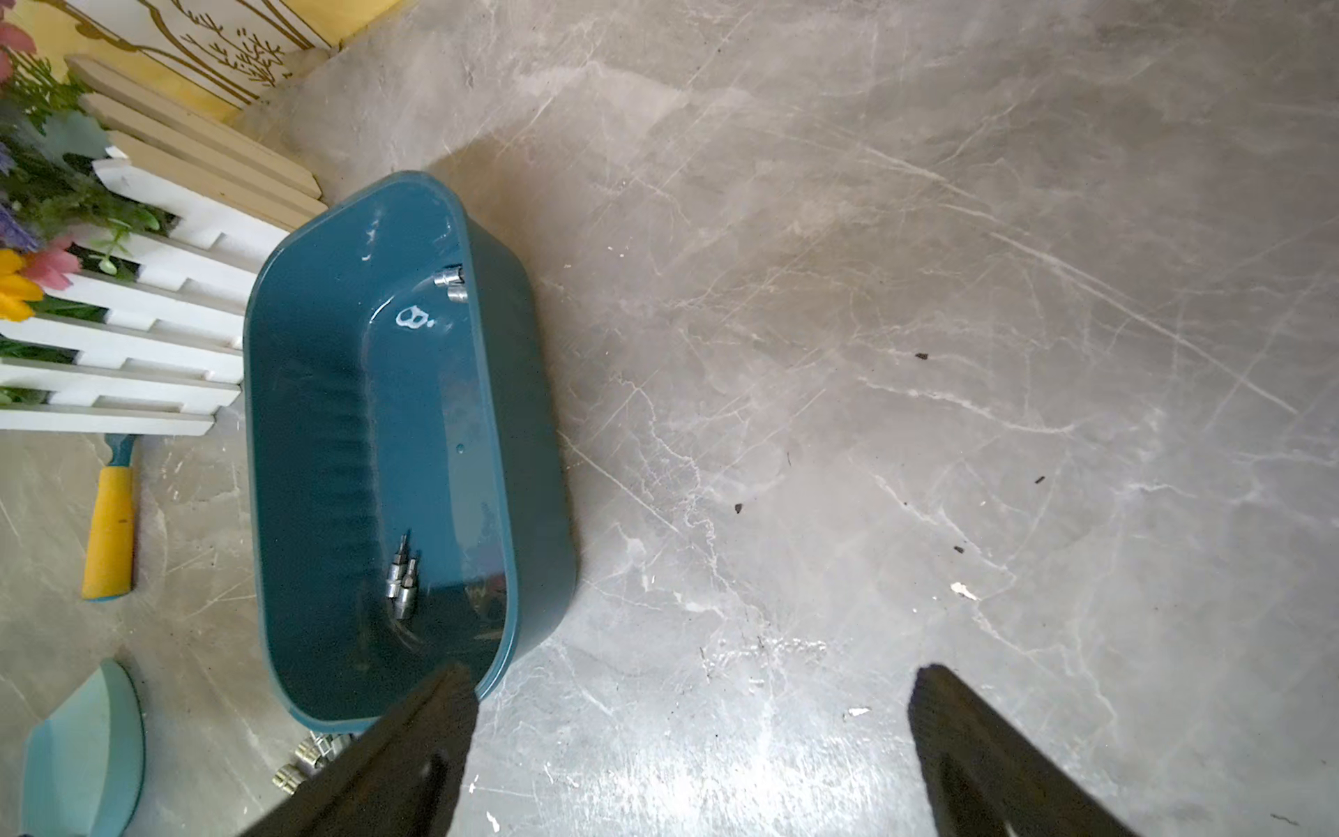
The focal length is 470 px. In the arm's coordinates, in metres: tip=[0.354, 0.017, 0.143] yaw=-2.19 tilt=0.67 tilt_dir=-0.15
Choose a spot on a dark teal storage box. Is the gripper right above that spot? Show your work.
Dark teal storage box: pixel (402, 434)
Spot straight below the gripper: (781, 571)
Gap right in the picture ≈ -0.244 m
Gap up in the picture ≈ 0.067 m
Picture right, in the arm's axes = (cos(yaw), sin(yaw)) = (cos(-2.19), sin(-2.19)) = (-0.580, -0.814)
Picture up, in the arm's axes = (-sin(yaw), cos(yaw)) = (0.814, -0.580)
Move = gap right * picture right + gap up * picture up = -0.244 * (-0.580, -0.814) + 0.067 * (0.814, -0.580) = (0.196, 0.160) m
New position = tip + move = (0.354, 0.017) + (0.196, 0.160) = (0.550, 0.177) m
Distance to move = sqrt(0.196^2 + 0.160^2) = 0.253 m
Lined up (within 0.02 m)? 0.253 >= 0.02, so no
